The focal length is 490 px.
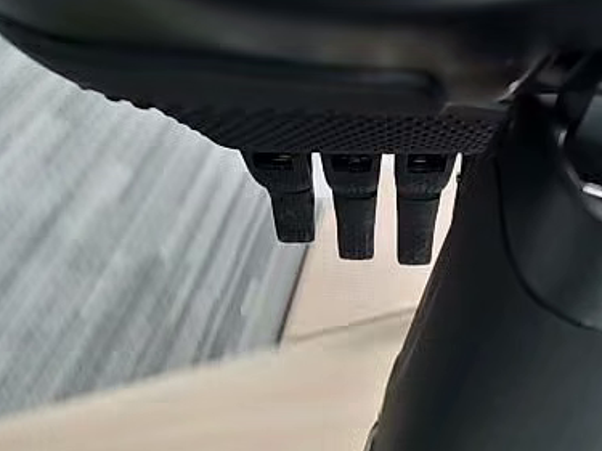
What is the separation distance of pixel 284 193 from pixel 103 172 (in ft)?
2.591

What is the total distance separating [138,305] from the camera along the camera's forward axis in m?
0.832

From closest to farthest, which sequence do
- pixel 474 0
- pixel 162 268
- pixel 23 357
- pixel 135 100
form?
1. pixel 474 0
2. pixel 135 100
3. pixel 23 357
4. pixel 162 268

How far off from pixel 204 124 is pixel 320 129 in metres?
0.019

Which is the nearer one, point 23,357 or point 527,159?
point 527,159

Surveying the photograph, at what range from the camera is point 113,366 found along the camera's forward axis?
0.774 meters

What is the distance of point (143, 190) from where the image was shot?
910mm

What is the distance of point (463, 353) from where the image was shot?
7.3 centimetres

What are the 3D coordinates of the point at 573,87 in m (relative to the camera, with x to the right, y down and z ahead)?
(0.033, -0.017, 0.055)

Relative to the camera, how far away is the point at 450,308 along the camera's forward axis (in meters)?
0.076

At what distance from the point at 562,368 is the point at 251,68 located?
58mm

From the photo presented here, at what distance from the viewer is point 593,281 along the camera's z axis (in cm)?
5.6

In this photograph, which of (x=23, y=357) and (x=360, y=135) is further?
(x=23, y=357)

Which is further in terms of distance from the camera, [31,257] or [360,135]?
[31,257]

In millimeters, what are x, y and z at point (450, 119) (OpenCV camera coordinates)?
(25, -18, 79)

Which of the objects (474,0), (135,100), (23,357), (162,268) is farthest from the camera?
(162,268)

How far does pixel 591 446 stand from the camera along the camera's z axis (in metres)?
0.065

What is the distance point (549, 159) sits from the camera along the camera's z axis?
58 mm

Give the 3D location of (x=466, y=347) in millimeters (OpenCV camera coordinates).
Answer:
(26, 19, 72)

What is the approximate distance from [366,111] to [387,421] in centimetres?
6.0

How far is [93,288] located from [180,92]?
2.584ft

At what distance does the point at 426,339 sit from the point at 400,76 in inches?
1.77

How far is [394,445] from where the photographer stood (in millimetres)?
90
